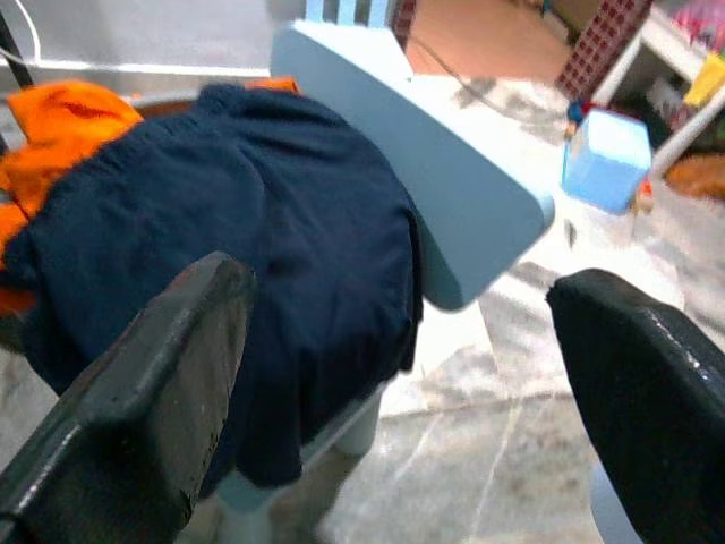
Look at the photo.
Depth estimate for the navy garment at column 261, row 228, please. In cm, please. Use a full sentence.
Measured from the camera, the navy garment at column 261, row 228 is 33.8 centimeters away.
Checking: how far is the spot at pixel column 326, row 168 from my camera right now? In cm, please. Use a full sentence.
The range from the camera to the spot at pixel column 326, row 168 is 43.4 centimeters.
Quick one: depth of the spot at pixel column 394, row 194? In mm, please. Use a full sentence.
In camera coordinates, the spot at pixel column 394, row 194 has a depth of 431 millimeters.
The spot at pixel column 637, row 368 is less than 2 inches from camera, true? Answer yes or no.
no
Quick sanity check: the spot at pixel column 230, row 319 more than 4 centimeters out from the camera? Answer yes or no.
yes
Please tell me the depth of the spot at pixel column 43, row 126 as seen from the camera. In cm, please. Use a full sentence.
The spot at pixel column 43, row 126 is at a depth of 37.3 centimeters.
